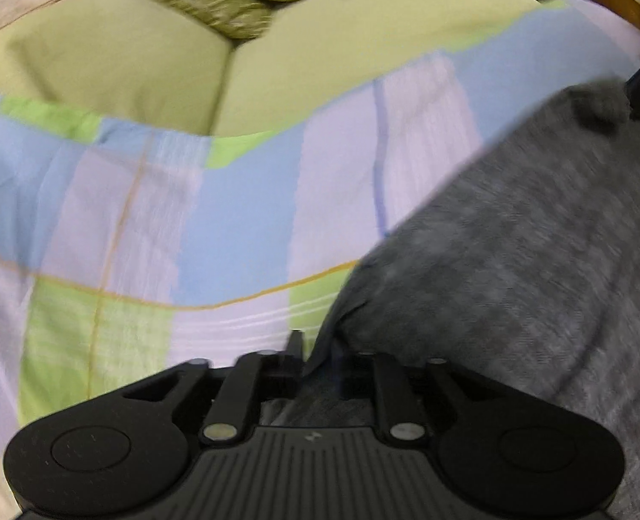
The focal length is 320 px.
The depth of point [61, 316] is 0.190 metres.
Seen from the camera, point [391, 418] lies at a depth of 0.064 metres.
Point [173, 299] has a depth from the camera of 0.255 metres.
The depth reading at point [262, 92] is 0.391 metres.
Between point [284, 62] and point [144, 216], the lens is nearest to point [144, 216].
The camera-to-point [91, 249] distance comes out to 0.222 metres.
